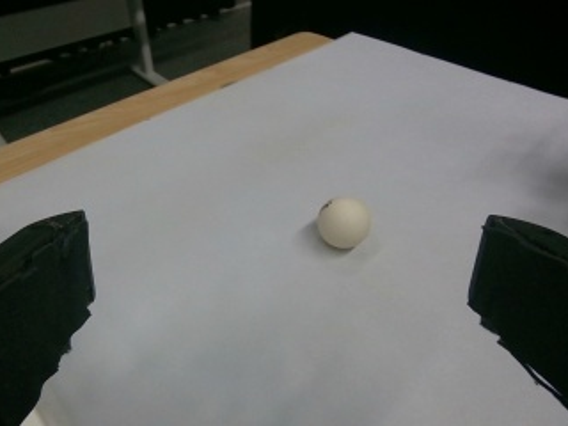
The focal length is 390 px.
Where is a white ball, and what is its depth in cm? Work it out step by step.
Position in the image: (345, 213)
Edges: (318, 222), (370, 222)
Size in pixels = 370 - 318 = 52 px
True size ≈ 3.7 cm
Distance from the camera = focal length × true size / size in pixels = 390 × 3.7 / 52 = 27.8 cm
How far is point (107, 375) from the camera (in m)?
0.230
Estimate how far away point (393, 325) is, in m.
0.255
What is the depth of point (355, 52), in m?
0.576
